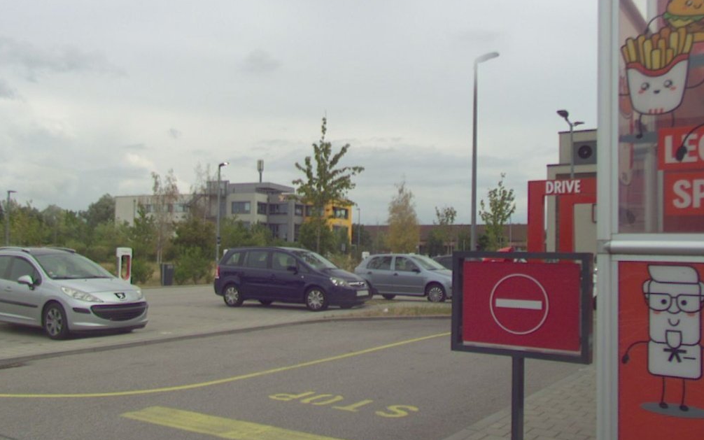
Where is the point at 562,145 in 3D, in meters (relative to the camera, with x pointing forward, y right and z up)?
(47.38, 13.66, 4.77)

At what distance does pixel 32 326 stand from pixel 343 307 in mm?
7867

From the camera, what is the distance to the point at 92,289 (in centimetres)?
1145

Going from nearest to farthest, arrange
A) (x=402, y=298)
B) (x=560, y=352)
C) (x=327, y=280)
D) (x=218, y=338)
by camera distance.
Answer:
(x=560, y=352) < (x=218, y=338) < (x=327, y=280) < (x=402, y=298)

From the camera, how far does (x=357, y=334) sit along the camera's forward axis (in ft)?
42.1

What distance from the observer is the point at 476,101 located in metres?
16.8

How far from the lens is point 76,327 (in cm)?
1094

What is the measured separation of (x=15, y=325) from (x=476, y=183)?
34.3 ft

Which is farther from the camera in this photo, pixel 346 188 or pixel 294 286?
pixel 346 188

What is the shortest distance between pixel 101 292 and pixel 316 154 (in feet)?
34.1

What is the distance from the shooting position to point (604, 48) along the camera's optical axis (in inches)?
124

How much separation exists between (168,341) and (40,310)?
7.60 ft

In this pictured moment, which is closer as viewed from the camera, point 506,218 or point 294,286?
point 294,286

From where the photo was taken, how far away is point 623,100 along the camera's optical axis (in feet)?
10.3

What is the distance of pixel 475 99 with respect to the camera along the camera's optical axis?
1678cm

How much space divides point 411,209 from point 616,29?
234 ft

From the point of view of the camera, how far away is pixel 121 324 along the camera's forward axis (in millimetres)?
11269

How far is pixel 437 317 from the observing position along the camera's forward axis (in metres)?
15.8

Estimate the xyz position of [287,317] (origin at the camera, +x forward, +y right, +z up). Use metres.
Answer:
(16.71, -1.57, -2.28)

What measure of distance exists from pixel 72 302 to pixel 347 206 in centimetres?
1153

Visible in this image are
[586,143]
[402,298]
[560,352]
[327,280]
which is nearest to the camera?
[560,352]

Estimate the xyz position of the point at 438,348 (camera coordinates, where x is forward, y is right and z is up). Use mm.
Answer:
(11098, 1330, -1950)

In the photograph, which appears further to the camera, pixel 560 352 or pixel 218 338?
pixel 218 338
